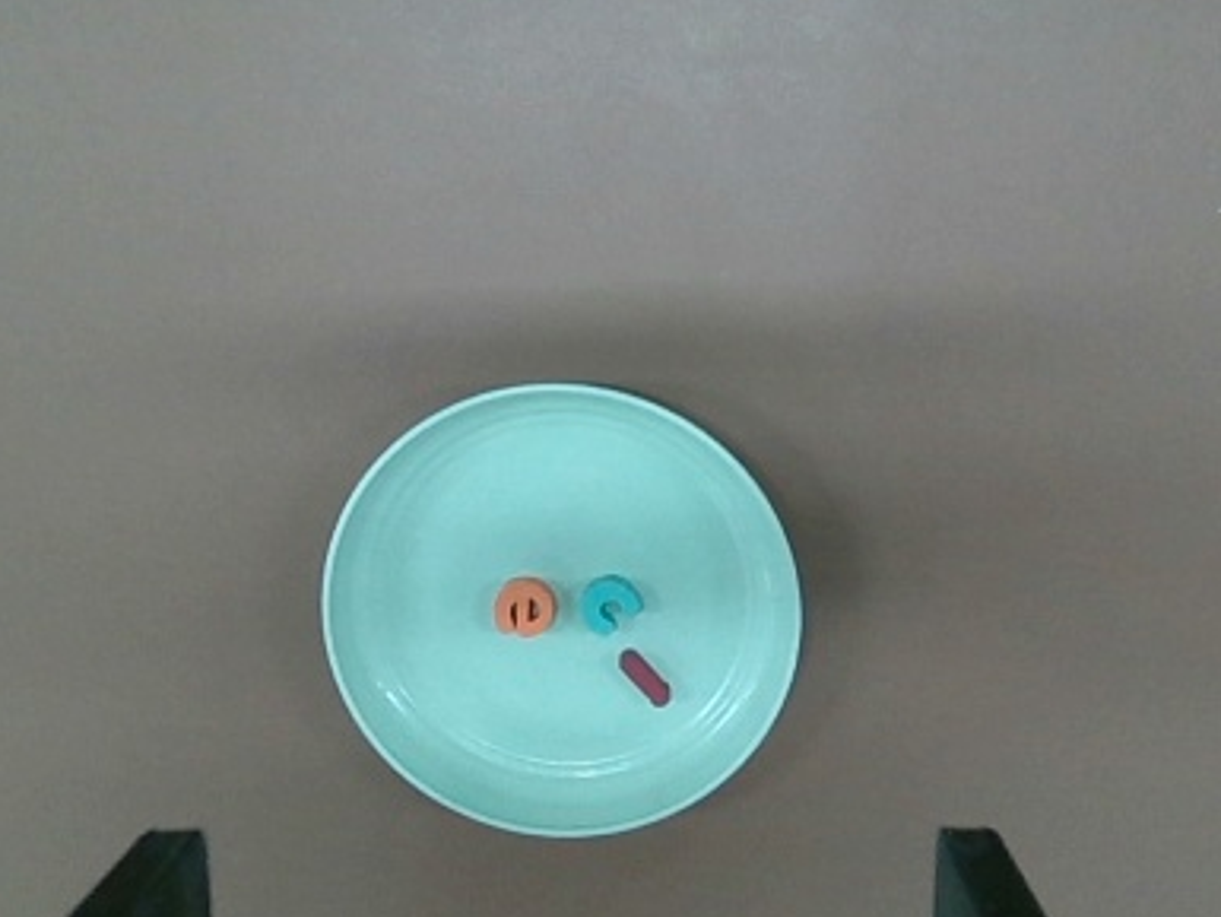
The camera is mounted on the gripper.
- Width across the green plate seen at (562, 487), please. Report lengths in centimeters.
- 19.6 cm
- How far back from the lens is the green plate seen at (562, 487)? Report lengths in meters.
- 0.514 m
